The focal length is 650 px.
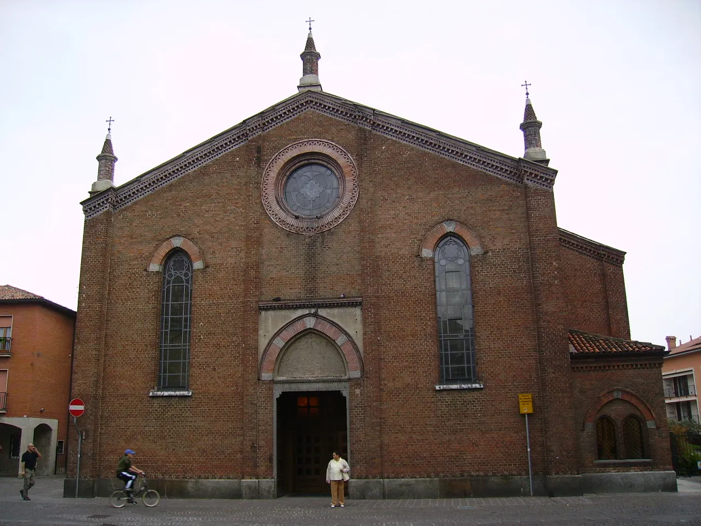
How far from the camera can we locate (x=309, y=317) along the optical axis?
21031mm

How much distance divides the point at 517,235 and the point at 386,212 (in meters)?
4.28

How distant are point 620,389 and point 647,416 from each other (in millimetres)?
1103

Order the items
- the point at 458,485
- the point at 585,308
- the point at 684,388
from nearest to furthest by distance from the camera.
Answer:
the point at 458,485, the point at 585,308, the point at 684,388

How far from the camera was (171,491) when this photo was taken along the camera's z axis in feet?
67.5

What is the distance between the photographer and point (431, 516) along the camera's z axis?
53.0ft

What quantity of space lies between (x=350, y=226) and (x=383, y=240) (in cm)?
124

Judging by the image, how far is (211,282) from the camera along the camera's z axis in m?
22.0

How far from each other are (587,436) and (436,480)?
481cm

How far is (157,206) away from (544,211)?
43.4 ft

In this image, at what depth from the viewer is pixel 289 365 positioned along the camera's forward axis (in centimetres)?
2108

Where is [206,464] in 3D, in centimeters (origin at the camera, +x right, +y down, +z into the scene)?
(-455, 637, 2058)

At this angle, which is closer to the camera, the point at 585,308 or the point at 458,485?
the point at 458,485

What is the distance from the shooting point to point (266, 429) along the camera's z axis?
20484 mm

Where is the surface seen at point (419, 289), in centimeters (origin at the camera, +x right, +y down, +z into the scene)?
(220, 83, 2080)

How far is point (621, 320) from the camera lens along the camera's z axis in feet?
78.9

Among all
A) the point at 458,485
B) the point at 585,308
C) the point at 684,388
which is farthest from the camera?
the point at 684,388

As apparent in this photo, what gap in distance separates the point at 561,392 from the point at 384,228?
7.49m

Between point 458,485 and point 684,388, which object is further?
point 684,388

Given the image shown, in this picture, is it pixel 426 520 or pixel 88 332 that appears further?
pixel 88 332

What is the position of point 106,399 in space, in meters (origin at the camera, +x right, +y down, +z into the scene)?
(-8.16, 4.55, 21.73)

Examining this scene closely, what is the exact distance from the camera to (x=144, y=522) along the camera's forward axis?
16.1 metres

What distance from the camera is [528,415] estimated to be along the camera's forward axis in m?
19.4
